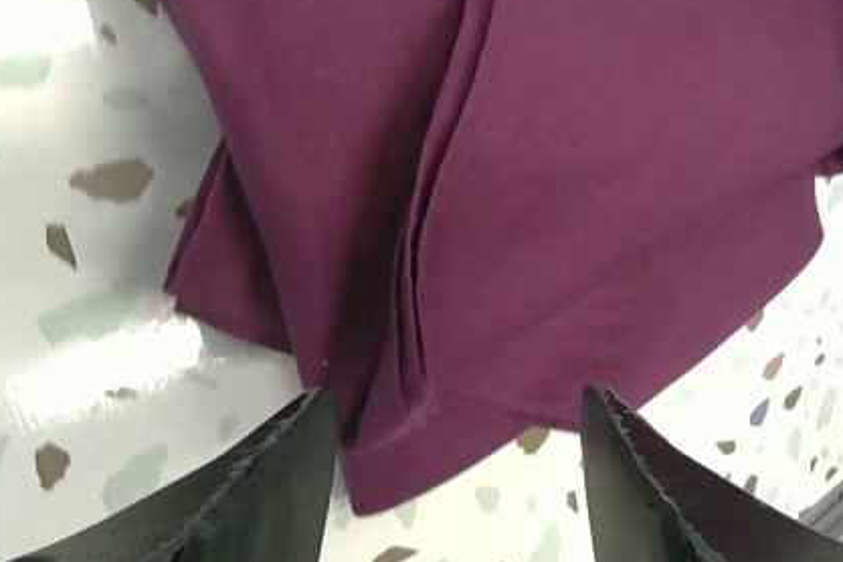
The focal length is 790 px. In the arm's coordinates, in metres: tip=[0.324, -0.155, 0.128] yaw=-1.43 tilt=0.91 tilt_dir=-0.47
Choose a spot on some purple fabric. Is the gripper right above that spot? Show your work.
Purple fabric: pixel (538, 94)
Going straight down, the gripper lands at: (305, 329)
Error right in the picture ≈ 0.067 m
Error up in the picture ≈ 0.062 m
Picture right, in the arm's axes = (cos(yaw), sin(yaw)) = (cos(-1.43), sin(-1.43)) = (0.140, -0.990)
Picture up, in the arm's axes = (-sin(yaw), cos(yaw)) = (0.990, 0.140)
Move = error right · picture right + error up · picture up = 0.067 · (0.140, -0.990) + 0.062 · (0.990, 0.140) = (0.071, -0.058) m
New position = tip + move = (0.324, -0.155) + (0.071, -0.058) = (0.395, -0.213) m
Length of the move = √(0.071² + (-0.058)²) = 0.092 m
Lined up (within 0.02 m)? 0.092 ≥ 0.02, so no
